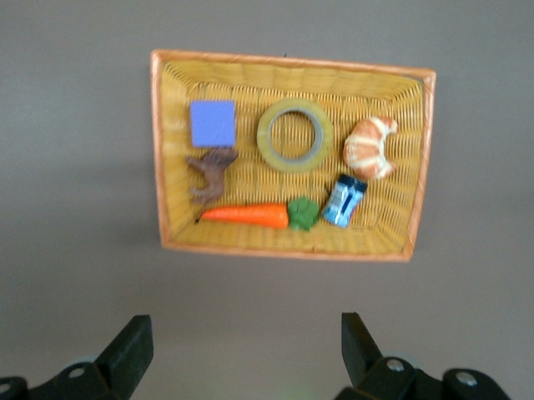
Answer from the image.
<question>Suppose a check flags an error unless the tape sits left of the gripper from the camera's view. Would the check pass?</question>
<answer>No</answer>
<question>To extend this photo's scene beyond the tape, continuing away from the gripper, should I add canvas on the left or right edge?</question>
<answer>Right</answer>
